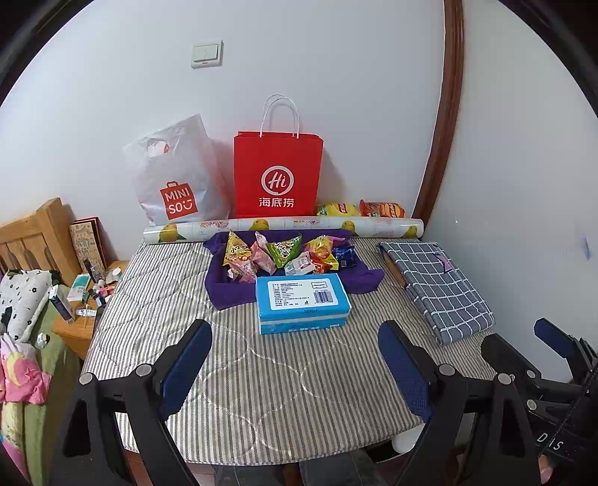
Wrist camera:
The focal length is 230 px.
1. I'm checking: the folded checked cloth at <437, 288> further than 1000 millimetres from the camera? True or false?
false
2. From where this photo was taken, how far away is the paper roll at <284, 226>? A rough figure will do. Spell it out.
six hundred seven millimetres
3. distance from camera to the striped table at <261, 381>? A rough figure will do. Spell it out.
three hundred thirteen millimetres
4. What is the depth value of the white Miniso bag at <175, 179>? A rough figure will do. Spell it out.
four hundred ninety-four millimetres
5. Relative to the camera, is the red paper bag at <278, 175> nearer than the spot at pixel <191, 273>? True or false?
false
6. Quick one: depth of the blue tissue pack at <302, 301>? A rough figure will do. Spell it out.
three hundred eighty millimetres
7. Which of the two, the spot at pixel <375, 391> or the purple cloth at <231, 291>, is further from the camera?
the purple cloth at <231, 291>
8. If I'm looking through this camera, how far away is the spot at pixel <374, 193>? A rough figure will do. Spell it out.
seven hundred eighty-six millimetres
